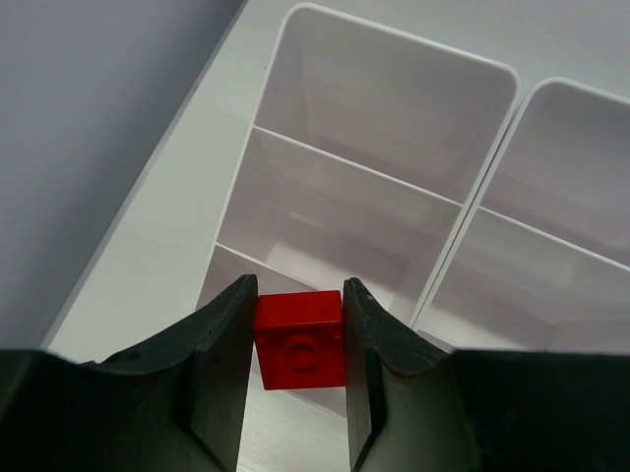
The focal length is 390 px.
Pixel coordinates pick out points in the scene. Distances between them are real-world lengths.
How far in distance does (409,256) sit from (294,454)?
0.142 metres

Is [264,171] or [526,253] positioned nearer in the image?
[526,253]

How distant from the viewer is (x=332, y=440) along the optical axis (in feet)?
0.765

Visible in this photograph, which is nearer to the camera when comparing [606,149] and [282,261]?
[606,149]

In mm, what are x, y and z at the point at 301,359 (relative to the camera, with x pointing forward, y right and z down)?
(129, -3, 39)

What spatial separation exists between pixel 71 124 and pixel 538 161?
284mm

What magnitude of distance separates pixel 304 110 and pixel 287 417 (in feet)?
0.601

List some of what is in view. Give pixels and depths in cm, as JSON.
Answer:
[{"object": "white divided tray", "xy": [394, 39], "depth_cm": 14.6}, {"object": "small red brick", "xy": [300, 339], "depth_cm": 12.5}, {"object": "grey side wall", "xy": [89, 118], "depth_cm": 27.1}]

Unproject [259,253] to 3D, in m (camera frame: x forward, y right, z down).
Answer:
(0.248, -0.033, 0.007)

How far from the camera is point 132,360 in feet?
0.232

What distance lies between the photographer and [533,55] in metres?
0.293

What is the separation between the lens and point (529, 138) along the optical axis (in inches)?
6.33

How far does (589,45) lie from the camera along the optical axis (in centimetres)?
29.1

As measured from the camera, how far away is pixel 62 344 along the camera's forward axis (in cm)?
26.2

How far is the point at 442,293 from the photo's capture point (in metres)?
0.246

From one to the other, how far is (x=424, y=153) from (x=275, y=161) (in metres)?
0.081

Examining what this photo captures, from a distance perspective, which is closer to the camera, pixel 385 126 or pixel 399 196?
pixel 399 196

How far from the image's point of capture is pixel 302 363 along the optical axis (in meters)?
0.130
